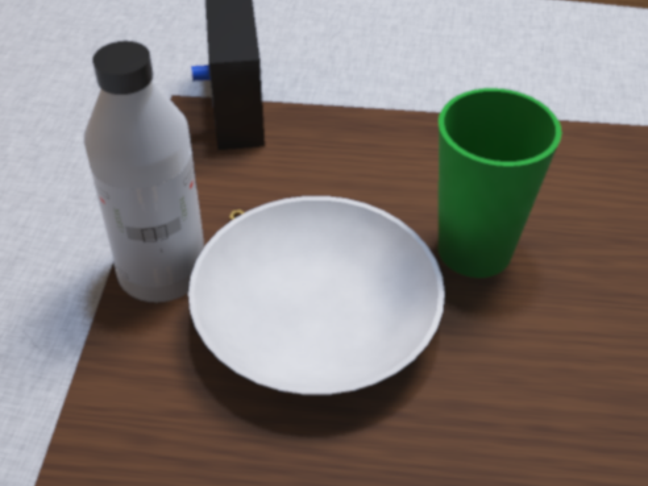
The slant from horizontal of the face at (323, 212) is 55°.
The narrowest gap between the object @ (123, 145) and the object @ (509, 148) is 5.6 inches.
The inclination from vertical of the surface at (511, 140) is 6°.
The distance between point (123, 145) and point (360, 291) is 7.0 inches.
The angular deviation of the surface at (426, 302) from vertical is 39°.
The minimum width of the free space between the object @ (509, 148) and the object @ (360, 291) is 0.7 inches.
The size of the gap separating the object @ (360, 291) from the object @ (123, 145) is 0.2 inches.
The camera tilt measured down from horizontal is 48°.
